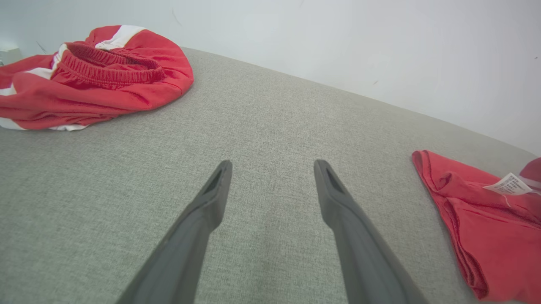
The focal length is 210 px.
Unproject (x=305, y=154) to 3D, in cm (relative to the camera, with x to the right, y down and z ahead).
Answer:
(3.8, -0.6, 22.7)

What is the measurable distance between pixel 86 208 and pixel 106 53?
0.202 m

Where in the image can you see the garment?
(498, 228)

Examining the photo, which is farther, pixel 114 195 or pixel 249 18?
pixel 249 18

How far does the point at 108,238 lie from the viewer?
0.139m

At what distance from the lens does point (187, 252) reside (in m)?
0.064

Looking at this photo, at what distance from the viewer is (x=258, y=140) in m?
0.227

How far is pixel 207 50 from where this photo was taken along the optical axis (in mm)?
572

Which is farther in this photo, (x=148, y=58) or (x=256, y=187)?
(x=148, y=58)

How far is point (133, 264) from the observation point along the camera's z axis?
13.3cm

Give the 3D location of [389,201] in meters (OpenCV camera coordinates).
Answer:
(0.121, 0.042, 0.208)

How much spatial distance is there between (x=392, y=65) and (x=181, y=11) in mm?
586

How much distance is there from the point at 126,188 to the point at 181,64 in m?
0.201

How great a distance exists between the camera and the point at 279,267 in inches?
5.91

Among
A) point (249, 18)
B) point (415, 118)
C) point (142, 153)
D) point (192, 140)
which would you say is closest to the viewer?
point (142, 153)

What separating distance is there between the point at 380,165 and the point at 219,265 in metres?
0.206

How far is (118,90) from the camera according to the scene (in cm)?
20.3

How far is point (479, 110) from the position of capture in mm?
603
